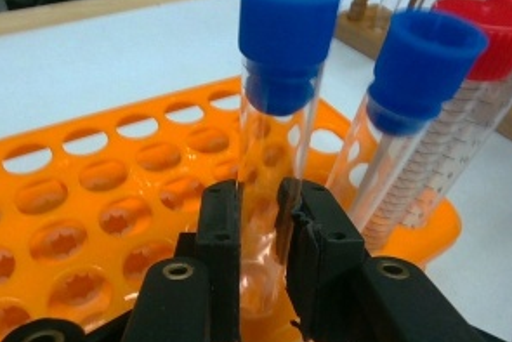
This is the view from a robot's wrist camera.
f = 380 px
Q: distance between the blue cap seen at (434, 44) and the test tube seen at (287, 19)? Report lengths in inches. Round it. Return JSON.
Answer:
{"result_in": 1}
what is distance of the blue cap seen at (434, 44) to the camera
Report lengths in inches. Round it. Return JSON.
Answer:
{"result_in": 2}
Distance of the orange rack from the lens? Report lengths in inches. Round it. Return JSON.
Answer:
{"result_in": 5}
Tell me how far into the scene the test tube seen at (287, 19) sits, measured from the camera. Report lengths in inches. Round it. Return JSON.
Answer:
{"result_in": 2}
